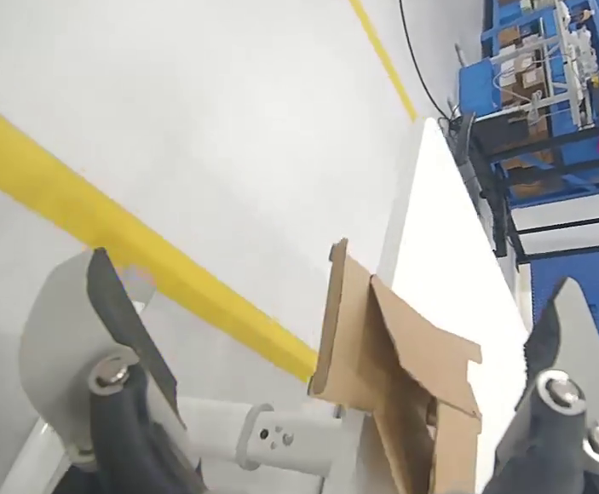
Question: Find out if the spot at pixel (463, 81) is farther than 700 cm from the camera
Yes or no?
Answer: no

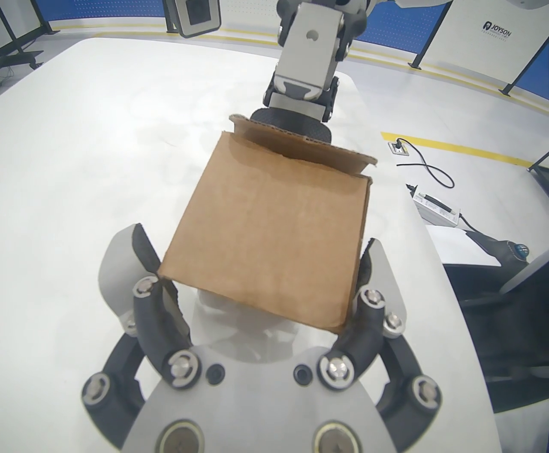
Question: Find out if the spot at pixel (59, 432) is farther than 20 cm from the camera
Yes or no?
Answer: no

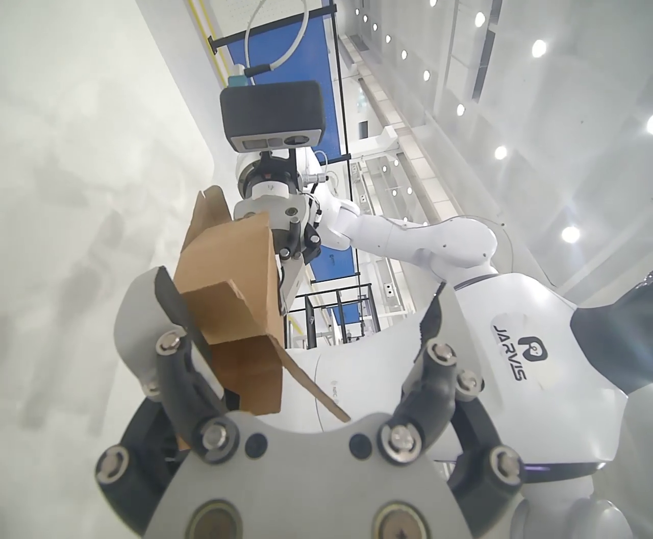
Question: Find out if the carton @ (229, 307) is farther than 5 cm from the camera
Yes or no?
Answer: yes

